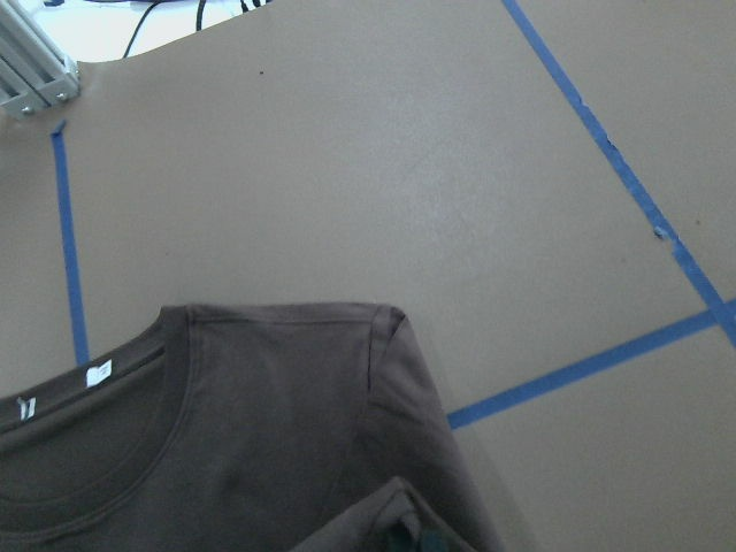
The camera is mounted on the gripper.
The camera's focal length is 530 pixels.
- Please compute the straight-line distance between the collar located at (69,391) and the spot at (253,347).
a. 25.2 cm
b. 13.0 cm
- b
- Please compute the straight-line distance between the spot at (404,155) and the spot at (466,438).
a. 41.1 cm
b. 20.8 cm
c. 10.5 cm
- b
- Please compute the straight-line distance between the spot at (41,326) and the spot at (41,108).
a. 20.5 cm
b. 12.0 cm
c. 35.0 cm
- a
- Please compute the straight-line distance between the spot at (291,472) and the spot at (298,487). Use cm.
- 1.0 cm
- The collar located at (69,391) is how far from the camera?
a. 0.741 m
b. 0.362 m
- b
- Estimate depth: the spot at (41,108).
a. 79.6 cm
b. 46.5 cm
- b
